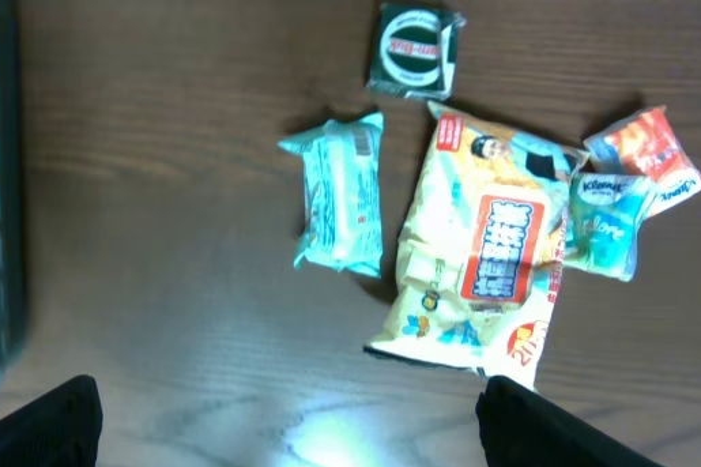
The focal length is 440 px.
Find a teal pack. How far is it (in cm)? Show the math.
Pixel: (340, 195)
Edges: (330, 267), (331, 120)
Apparent span = √((331 - 330)² + (267 - 120)²) = 147 px
True span ≈ 11.2 cm
Distance = focal length · true span / apparent span = 440 · 11.2 / 147 = 33.5 cm
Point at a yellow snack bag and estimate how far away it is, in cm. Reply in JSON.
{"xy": [477, 259], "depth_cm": 32.8}
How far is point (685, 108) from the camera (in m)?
0.352
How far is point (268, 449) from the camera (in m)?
0.374
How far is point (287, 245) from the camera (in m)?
0.364
